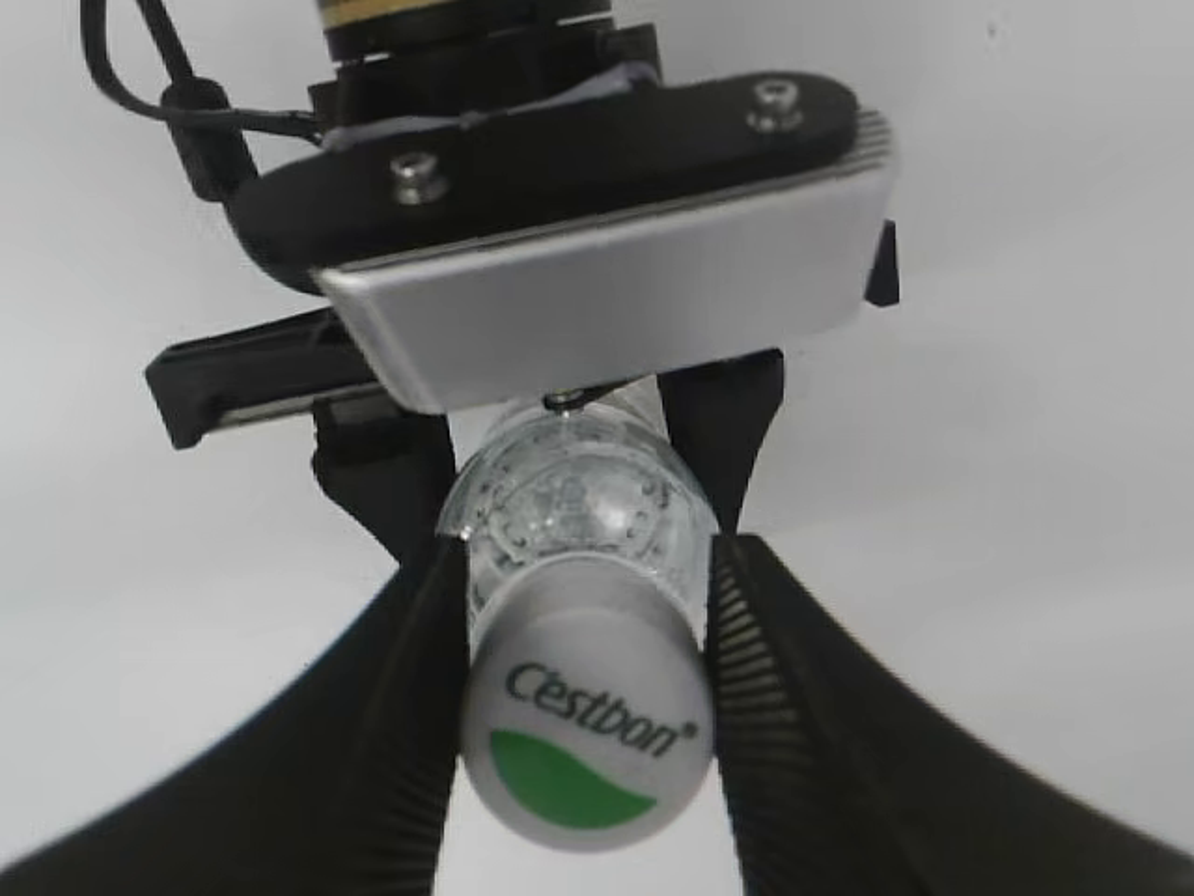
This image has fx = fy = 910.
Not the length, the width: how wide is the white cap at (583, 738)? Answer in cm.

~2.9 cm.

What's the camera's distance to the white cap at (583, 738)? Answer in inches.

~4.2 in.

